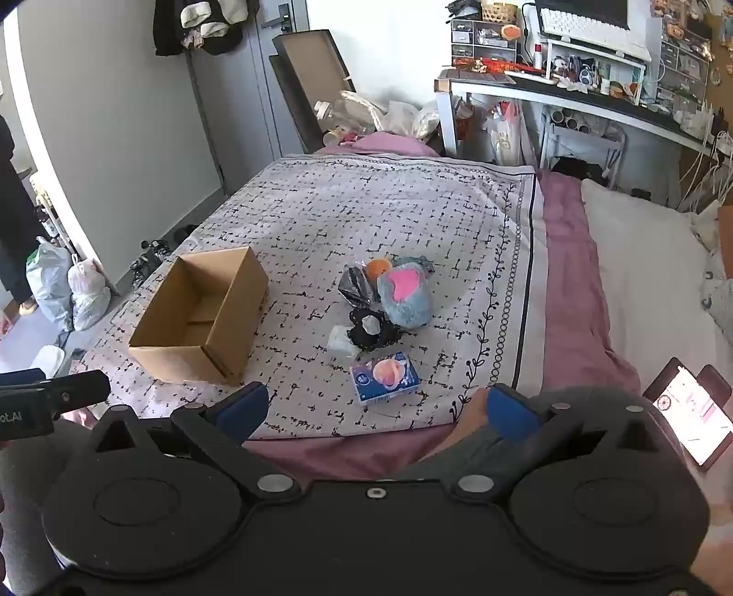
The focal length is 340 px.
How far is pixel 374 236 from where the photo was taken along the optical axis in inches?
24.75

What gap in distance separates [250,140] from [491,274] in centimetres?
160.9

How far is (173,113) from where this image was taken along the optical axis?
4.520 ft

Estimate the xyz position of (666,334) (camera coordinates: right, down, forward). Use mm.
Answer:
(481, 53, 413)

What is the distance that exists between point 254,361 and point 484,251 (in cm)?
41.8

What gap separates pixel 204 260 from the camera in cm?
52.7

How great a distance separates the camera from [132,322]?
21.52 inches

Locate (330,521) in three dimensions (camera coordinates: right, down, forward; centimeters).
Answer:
(-0.7, 3.5, 4.7)

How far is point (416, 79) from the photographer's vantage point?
3.723 feet

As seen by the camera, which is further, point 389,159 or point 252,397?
point 389,159

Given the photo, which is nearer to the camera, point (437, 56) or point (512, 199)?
point (512, 199)

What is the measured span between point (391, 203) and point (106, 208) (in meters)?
1.394

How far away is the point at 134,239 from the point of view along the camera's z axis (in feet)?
4.537

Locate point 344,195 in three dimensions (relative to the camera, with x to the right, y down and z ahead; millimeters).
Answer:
(-75, -252, 771)

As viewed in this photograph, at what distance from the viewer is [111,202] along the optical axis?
119.7cm

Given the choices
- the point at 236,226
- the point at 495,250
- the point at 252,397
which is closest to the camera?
the point at 252,397

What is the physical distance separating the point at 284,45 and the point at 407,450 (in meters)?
1.212

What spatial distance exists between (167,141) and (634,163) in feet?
7.131

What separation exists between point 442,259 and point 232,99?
1585 mm

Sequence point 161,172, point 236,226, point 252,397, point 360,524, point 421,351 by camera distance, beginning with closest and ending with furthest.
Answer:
point 360,524 → point 252,397 → point 421,351 → point 236,226 → point 161,172

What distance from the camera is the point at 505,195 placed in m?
0.709

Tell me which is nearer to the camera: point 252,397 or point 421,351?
point 252,397

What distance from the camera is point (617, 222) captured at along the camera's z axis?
2.032 feet
